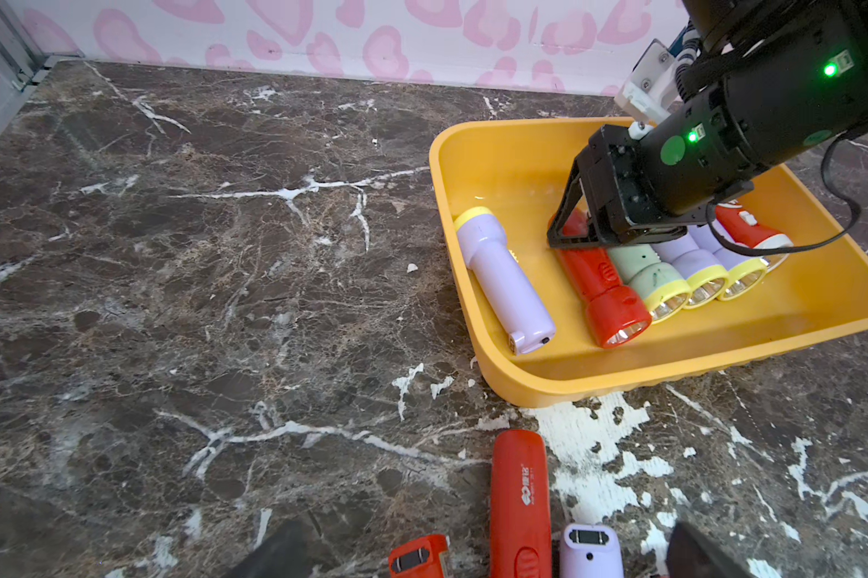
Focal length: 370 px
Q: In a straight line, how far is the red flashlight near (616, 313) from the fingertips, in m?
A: 0.228 metres
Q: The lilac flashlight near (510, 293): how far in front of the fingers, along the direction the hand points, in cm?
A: 21.1 centimetres
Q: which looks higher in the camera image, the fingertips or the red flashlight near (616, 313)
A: the red flashlight near (616, 313)
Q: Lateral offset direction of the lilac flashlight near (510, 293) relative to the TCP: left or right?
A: right
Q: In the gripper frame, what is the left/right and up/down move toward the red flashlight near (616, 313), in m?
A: 0.102 metres to the right, then 0.034 metres down
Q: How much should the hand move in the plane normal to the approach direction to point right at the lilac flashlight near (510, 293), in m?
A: 0.019 metres to the right, then 0.022 metres down
